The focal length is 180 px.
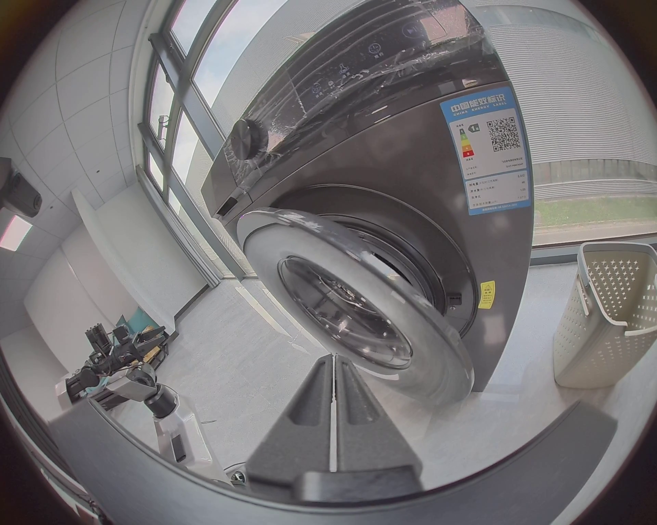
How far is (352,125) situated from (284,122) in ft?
0.27

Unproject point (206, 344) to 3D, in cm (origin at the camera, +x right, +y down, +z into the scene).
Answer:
(-122.6, 83.0, 147.7)

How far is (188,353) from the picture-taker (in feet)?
4.96

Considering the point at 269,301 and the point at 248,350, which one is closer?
the point at 248,350

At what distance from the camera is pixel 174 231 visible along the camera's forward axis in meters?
2.54

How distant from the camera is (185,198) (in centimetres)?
189.5

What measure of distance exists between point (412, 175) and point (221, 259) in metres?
2.65

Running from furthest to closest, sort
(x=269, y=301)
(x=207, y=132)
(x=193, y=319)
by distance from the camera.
(x=193, y=319) > (x=269, y=301) > (x=207, y=132)

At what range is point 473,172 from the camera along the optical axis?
0.12m

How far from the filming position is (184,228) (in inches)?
103.64

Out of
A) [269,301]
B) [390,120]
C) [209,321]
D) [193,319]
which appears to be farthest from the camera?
[193,319]

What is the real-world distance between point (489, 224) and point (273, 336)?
1232mm

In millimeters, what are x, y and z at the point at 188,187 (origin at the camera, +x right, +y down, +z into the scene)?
(-1769, -942, 1789)

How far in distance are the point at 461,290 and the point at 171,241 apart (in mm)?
4086

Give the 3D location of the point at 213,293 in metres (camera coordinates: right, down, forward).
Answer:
(-2.091, 0.583, 2.859)

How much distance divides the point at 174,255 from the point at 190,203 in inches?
61.11

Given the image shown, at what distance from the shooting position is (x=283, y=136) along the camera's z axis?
0.592ft

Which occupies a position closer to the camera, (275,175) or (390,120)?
(390,120)

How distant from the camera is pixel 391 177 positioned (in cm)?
16.6

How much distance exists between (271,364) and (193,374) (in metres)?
0.97

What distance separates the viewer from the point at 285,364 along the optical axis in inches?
33.96

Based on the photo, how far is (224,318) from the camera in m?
1.75
